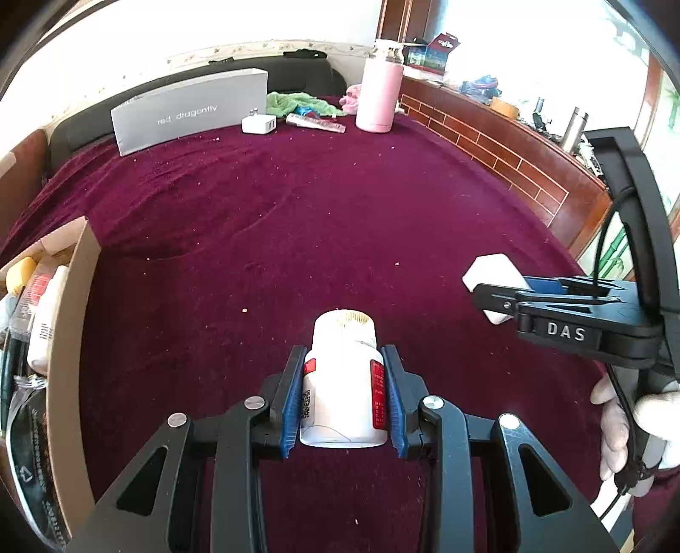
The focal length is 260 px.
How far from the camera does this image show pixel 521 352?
15.6 cm

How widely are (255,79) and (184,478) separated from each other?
18.92 inches

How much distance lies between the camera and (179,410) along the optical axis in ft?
0.36

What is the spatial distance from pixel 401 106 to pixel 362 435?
1.43m

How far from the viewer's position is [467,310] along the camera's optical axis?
176 millimetres

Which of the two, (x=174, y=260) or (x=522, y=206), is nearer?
(x=174, y=260)

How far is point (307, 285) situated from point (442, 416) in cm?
12.3

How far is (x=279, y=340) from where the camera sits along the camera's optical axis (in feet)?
0.47

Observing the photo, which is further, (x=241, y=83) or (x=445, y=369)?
(x=241, y=83)

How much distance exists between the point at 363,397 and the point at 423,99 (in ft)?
4.17

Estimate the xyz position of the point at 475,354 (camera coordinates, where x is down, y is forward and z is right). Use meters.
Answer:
(0.044, 0.153, 0.089)

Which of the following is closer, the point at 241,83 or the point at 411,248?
the point at 411,248

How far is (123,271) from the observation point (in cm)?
15.7

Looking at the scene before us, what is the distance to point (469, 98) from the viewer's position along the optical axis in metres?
0.71

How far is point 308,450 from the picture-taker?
0.11 meters

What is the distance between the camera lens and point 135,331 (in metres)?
0.13

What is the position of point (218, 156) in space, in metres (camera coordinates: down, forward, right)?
(-0.171, 0.283, -0.161)

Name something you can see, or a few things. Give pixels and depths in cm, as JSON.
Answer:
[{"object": "tube", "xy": [315, 122], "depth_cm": 37.1}, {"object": "grey box", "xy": [187, 113], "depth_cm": 30.0}, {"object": "small white charger", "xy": [259, 124], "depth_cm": 32.8}, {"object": "green cloth", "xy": [298, 102], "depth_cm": 41.8}, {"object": "white pill bottle", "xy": [343, 383], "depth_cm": 9.1}, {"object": "pink flask", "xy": [381, 92], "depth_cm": 33.6}]
